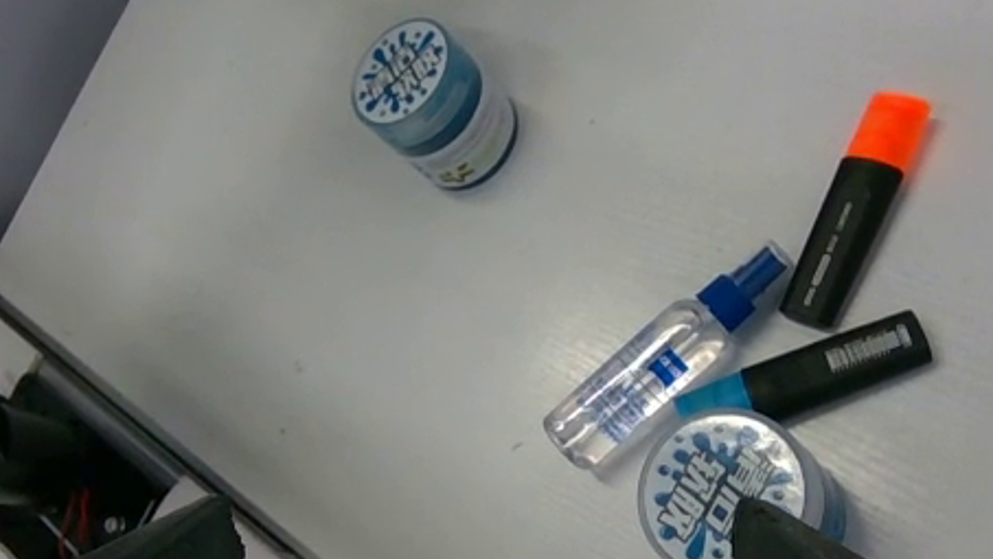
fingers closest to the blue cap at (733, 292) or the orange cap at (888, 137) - the blue cap
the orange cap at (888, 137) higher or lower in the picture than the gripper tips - higher
